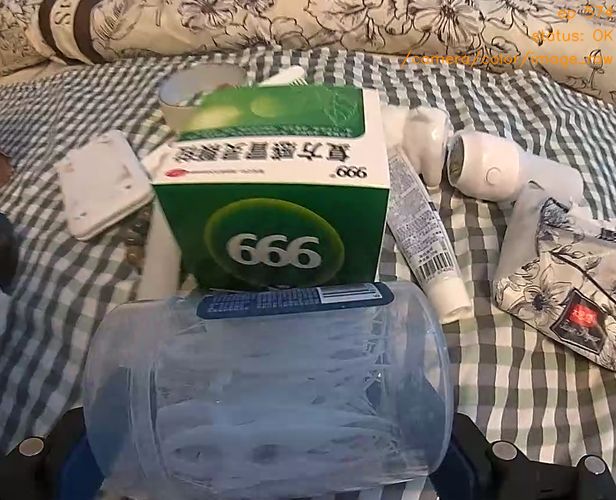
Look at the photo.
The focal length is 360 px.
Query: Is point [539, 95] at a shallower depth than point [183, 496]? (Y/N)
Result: N
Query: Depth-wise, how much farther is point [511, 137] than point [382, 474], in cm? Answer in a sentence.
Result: The depth of point [511, 137] exceeds that of point [382, 474] by 18.2 centimeters.
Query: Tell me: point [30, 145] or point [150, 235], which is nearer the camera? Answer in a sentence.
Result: Checking point [30, 145] against point [150, 235], the one with less depth is point [150, 235].
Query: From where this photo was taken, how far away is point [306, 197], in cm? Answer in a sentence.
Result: In camera coordinates, point [306, 197] has a depth of 12.8 centimeters.
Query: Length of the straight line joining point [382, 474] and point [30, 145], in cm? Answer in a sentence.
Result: A straight line from point [382, 474] to point [30, 145] would be 43.2 centimeters long.
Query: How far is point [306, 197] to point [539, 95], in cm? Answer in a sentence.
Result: The segment joining point [306, 197] and point [539, 95] has a length of 31.1 centimeters.
